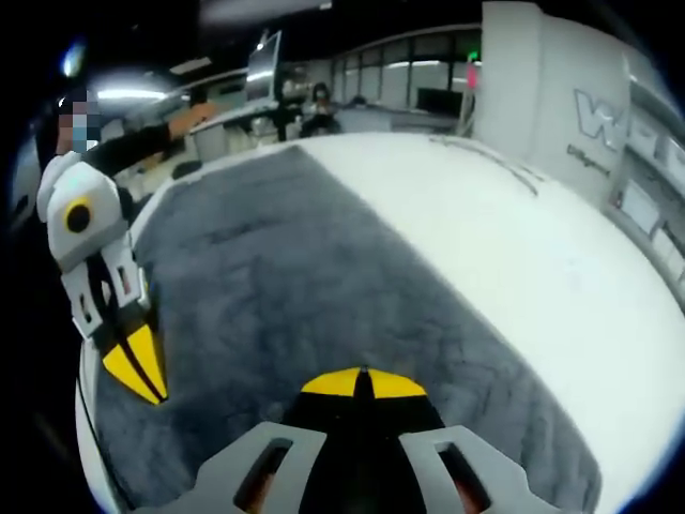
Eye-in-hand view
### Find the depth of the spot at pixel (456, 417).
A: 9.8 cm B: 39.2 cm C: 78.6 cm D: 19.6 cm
A

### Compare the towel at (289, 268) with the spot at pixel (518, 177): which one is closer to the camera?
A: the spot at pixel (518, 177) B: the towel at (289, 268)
B

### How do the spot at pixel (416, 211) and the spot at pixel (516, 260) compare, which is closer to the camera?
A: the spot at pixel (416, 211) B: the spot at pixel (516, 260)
B

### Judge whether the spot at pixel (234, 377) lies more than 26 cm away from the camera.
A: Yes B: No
B

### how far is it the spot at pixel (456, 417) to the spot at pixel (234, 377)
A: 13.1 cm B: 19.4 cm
A

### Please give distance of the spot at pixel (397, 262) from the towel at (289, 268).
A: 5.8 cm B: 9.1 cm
B

